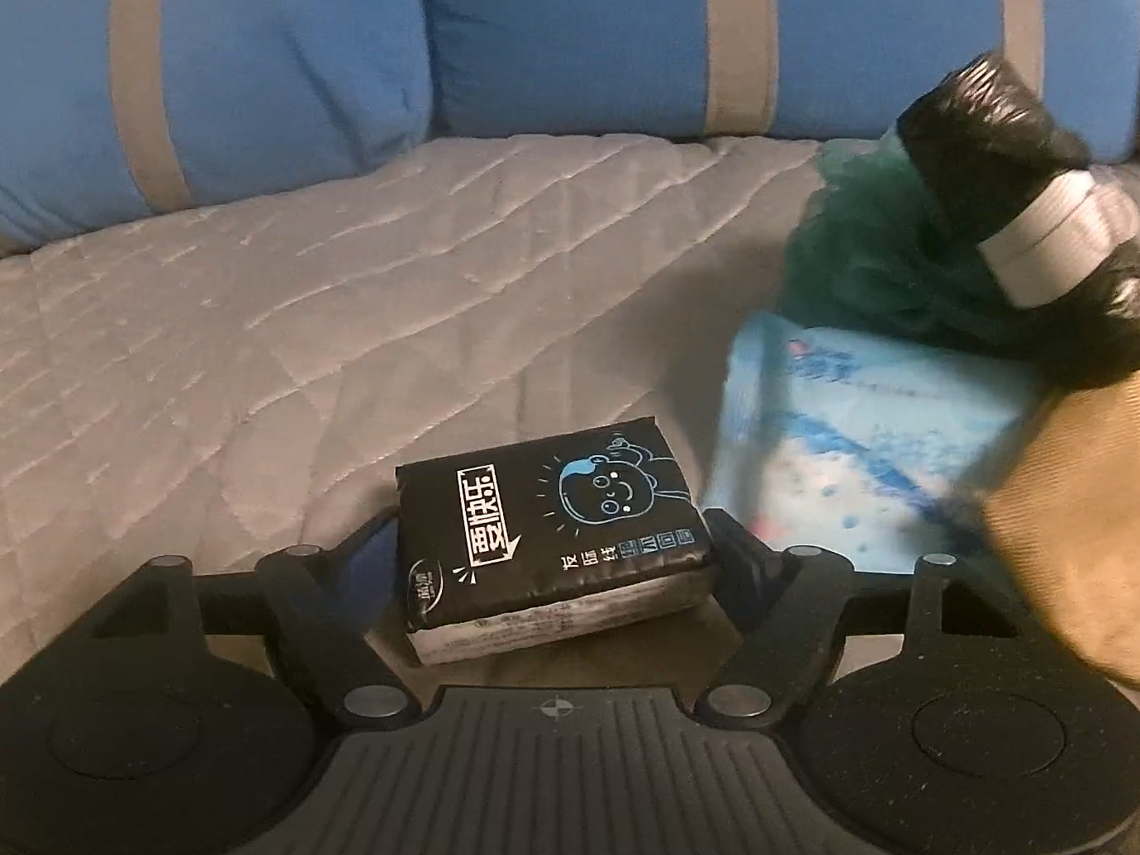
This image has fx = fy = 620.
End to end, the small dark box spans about 60 millimeters.
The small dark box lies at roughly 118 millimeters from the camera.
